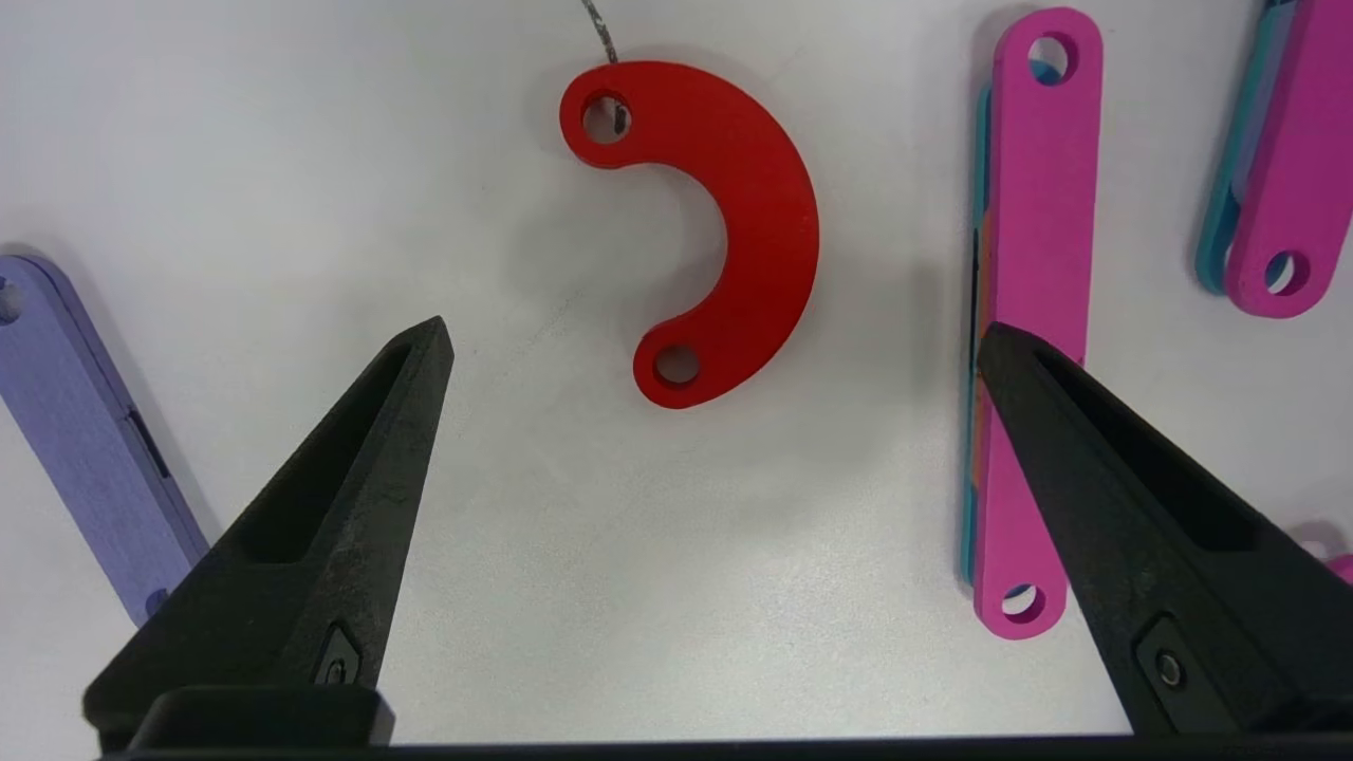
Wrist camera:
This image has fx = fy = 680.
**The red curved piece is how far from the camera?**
approximately 131 mm

